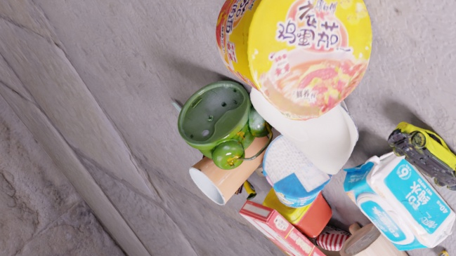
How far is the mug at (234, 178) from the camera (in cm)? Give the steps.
Endpoints: (268, 136), (207, 197)
Actual span ≈ 13.6 cm
Span in pixels = √((268 − 207)² + (197 − 136)²) = 86 px
Focal length ≈ 640 px
Distance from the camera = focal length × actual span / span in pixels = 640 × 13.6 / 86 = 101.2 cm
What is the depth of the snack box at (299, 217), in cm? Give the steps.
Endpoints: (270, 189), (324, 228)
Actual span ≈ 10.8 cm
Span in pixels = √((324 − 270)² + (228 − 189)²) = 67 px
Distance from the camera = focal length × actual span / span in pixels = 640 × 10.8 / 67 = 103.2 cm
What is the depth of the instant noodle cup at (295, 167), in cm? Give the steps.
Endpoints: (266, 148), (320, 193)
Actual span ≈ 10.1 cm
Span in pixels = √((320 − 266)² + (193 − 148)²) = 70 px
Distance from the camera = focal length × actual span / span in pixels = 640 × 10.1 / 70 = 92.3 cm
